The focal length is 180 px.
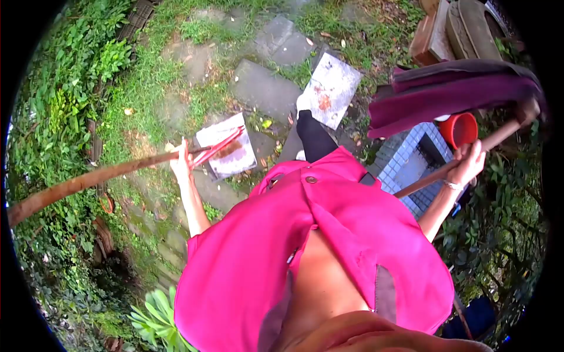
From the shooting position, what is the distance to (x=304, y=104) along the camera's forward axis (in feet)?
3.710

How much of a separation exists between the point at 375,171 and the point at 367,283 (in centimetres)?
108.3

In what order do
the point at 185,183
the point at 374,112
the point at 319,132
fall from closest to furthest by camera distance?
1. the point at 374,112
2. the point at 185,183
3. the point at 319,132

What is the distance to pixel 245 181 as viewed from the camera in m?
1.414

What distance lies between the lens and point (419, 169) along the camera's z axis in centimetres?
119.3

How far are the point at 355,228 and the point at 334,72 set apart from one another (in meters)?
1.228

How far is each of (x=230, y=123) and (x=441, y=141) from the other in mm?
1415

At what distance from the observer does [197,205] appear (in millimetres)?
425

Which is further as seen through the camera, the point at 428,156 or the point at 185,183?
the point at 428,156

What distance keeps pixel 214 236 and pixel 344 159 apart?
39.4cm

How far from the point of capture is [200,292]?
0.509 ft

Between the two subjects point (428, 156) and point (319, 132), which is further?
point (428, 156)

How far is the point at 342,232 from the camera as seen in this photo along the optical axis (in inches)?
7.01

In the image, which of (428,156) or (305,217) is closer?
(305,217)

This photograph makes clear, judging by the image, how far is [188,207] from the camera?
1.337 ft

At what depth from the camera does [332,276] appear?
0.149m

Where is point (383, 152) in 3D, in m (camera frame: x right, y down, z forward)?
(0.720, -0.168, 1.117)

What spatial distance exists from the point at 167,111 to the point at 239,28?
93.2 centimetres

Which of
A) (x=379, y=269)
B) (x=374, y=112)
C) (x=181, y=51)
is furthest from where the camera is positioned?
(x=181, y=51)

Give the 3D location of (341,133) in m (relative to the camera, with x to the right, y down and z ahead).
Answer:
(0.440, -0.309, 1.244)

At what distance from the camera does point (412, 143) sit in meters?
0.925

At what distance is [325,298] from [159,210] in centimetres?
219.3

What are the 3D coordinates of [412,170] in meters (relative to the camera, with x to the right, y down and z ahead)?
(1.103, -0.043, 1.217)
